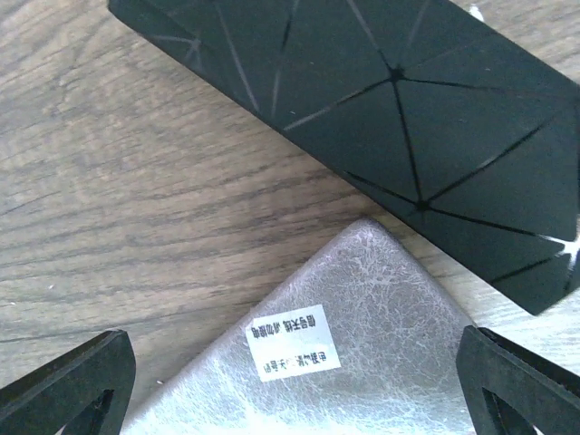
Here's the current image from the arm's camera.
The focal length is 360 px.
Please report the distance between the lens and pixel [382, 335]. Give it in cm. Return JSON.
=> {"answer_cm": 10.2}
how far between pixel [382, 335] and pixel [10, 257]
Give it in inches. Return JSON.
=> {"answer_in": 6.9}
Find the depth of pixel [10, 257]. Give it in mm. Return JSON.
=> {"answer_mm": 169}
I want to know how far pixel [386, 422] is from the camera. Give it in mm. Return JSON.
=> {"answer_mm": 105}
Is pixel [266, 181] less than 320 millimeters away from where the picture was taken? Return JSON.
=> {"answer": true}
